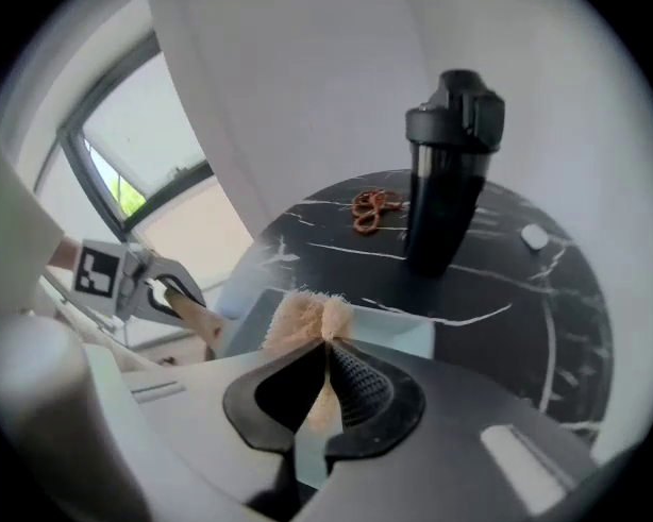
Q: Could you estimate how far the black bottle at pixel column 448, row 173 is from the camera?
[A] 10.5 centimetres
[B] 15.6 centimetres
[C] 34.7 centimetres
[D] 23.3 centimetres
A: A
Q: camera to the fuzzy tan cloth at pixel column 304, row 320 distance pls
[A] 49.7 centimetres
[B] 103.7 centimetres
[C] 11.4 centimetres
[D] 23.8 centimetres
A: C
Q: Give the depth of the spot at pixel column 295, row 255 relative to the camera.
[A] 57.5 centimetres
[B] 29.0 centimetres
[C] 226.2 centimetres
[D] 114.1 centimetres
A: B
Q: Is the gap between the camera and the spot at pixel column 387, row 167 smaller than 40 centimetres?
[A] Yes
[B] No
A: B
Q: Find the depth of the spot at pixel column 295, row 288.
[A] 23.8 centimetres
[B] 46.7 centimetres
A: A
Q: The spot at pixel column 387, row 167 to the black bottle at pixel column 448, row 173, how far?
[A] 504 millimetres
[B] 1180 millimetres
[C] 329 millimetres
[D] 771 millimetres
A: D
